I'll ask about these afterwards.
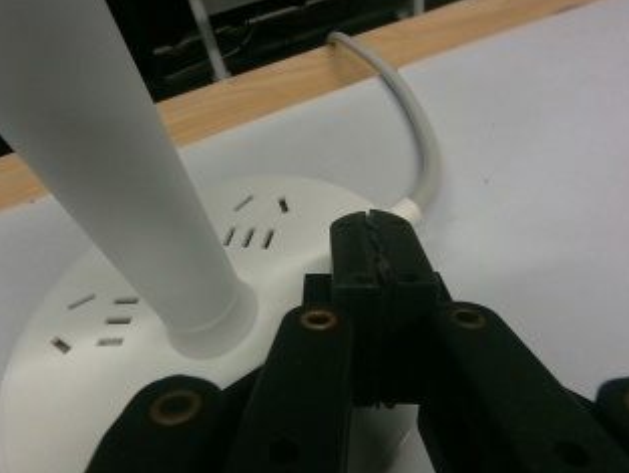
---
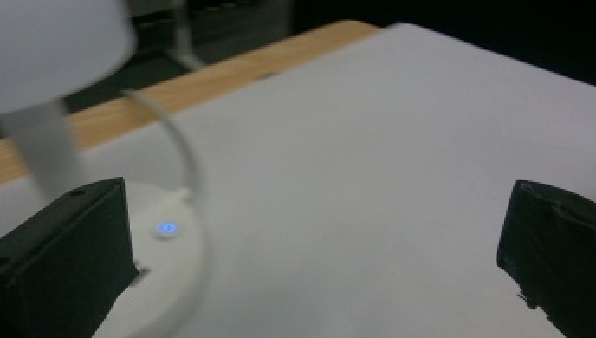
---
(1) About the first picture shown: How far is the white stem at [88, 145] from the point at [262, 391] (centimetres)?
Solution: That's roughly 4.4 centimeters.
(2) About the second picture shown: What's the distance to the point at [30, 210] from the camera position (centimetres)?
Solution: About 25.8 centimeters from the camera.
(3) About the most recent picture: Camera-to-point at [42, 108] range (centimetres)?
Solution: It's roughly 13.9 centimeters from the lens.
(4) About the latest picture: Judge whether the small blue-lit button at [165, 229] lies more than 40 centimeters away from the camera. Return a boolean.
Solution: false
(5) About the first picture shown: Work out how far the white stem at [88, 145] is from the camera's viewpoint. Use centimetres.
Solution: Somewhere near 6.6 centimeters.
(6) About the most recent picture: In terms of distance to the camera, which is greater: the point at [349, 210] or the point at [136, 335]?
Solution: The point at [349, 210] is farther.
